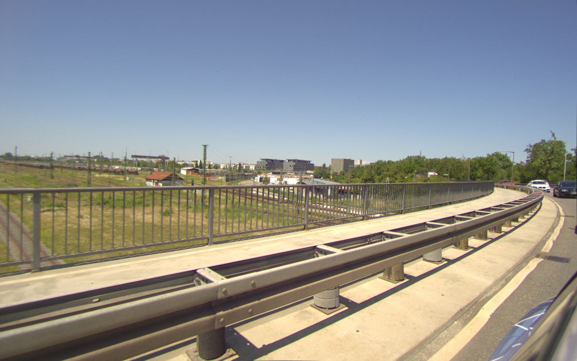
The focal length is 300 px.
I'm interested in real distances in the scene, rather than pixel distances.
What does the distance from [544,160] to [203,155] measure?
71.8 meters

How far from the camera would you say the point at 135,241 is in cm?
3731

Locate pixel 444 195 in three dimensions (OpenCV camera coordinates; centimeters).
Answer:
(676, 77, 1264)

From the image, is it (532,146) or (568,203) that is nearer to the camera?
(568,203)

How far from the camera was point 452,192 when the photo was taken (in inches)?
530

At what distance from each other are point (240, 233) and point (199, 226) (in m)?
8.23

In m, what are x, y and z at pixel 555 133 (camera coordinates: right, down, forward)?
(55.39, -8.51, 61.06)

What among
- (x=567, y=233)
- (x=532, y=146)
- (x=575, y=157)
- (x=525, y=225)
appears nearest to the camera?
(x=567, y=233)

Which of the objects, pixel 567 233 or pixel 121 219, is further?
pixel 121 219

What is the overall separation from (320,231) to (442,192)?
3477 cm

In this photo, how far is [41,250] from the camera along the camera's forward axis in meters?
33.1

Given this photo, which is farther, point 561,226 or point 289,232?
point 289,232

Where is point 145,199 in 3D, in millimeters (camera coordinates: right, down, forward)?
(-33926, 5393, 72912)

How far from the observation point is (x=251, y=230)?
4633 cm

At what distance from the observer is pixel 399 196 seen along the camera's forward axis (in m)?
9.65

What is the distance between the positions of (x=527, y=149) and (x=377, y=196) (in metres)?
79.2

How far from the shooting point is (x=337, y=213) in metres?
7.39

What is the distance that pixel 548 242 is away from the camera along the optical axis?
675 centimetres

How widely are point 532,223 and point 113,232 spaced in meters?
45.7

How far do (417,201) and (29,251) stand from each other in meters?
40.9

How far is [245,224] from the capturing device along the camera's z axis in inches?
1972

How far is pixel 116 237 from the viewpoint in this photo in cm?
3849

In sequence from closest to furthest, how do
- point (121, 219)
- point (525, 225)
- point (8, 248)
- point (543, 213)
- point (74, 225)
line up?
1. point (525, 225)
2. point (543, 213)
3. point (8, 248)
4. point (74, 225)
5. point (121, 219)
